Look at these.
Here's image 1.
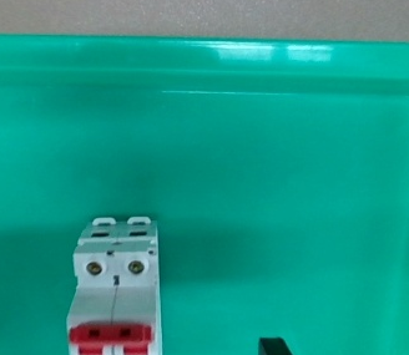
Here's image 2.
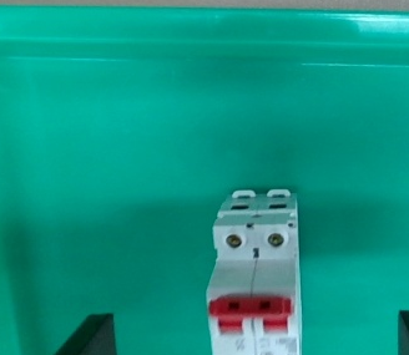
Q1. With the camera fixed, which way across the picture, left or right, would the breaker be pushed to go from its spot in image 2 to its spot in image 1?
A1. left

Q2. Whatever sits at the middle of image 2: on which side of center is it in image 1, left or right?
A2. left

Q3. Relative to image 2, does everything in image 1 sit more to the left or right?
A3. left

